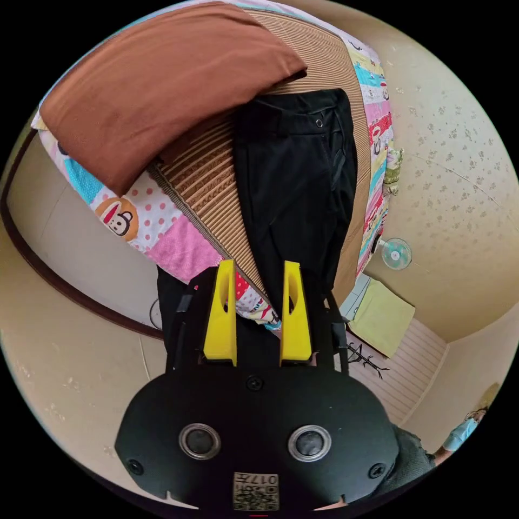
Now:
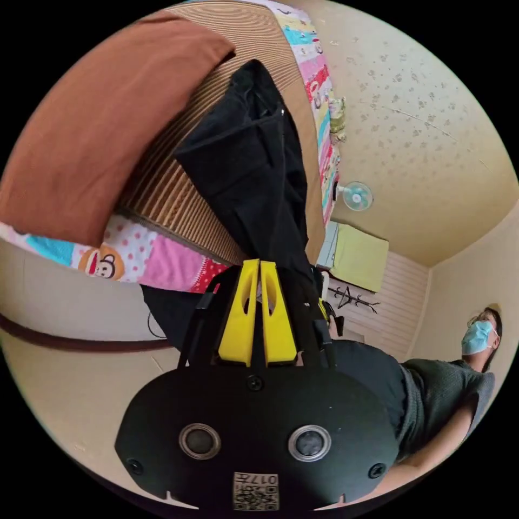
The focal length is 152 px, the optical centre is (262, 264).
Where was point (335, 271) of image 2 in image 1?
[353, 325]
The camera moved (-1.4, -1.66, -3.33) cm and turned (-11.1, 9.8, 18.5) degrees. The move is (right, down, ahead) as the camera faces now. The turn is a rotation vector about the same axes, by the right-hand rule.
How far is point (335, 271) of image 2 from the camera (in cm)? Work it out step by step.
Same point in image 1: (353, 325)
Lens distortion: too large to triangulate
Depth ≈ 217.4 cm
